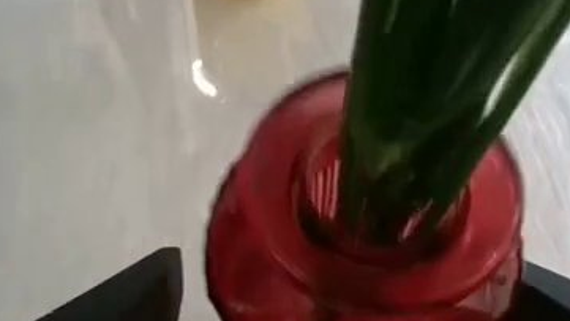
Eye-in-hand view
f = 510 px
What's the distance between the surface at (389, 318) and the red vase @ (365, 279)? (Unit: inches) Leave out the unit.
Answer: 0.3
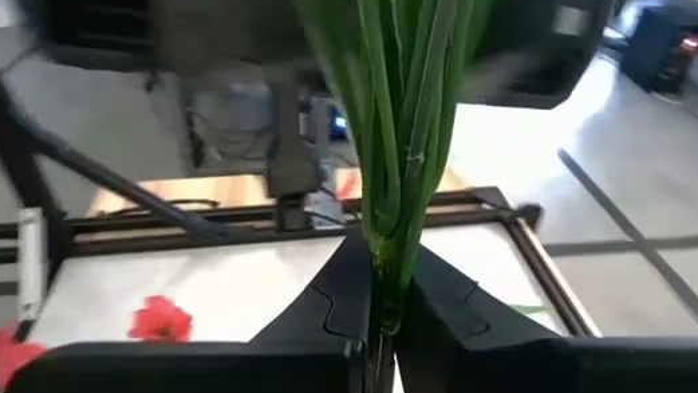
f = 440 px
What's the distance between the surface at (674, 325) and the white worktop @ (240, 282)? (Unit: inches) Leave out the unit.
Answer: 66.4
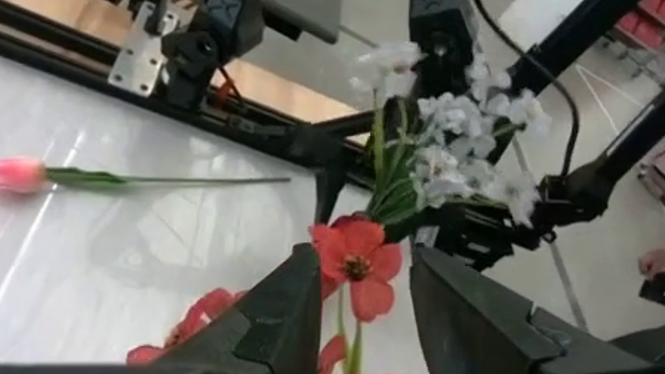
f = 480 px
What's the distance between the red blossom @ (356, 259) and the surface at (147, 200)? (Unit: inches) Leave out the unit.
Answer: 15.5
